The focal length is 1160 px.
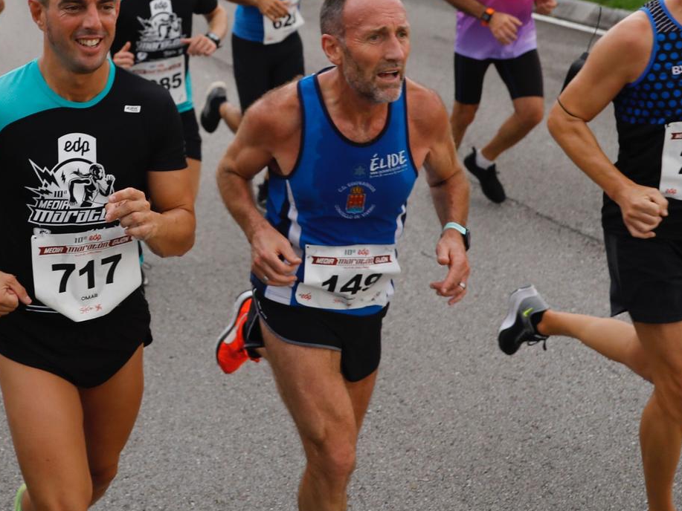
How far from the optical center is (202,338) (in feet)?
17.8

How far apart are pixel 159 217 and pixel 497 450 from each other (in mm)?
1922

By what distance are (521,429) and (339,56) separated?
6.62 feet

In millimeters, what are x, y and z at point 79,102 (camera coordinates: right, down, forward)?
(-697, -411, 3101)

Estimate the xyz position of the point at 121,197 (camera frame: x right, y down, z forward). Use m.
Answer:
(-0.56, -0.15, 2.96)

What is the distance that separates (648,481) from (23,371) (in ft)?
6.39

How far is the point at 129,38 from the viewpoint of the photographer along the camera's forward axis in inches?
226

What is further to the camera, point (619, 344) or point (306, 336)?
point (619, 344)

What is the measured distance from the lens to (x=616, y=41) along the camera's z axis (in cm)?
351

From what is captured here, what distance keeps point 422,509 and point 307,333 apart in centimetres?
107

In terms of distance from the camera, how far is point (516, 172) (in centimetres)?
785

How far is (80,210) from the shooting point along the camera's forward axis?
3.12 meters

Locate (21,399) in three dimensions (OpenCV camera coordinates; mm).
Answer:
(-851, 384, 3152)

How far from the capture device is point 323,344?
3.30 meters

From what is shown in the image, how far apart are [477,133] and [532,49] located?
5.93 ft

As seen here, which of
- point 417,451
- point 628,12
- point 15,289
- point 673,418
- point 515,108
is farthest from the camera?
point 628,12

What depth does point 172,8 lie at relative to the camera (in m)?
5.79

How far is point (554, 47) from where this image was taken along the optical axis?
1145 centimetres

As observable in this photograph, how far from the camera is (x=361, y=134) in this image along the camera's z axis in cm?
318

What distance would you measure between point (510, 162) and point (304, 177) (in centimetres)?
504

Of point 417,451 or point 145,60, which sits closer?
point 417,451

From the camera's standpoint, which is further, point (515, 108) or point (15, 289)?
point (515, 108)

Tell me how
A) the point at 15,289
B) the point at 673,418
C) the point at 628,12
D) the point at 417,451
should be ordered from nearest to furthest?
the point at 15,289
the point at 673,418
the point at 417,451
the point at 628,12
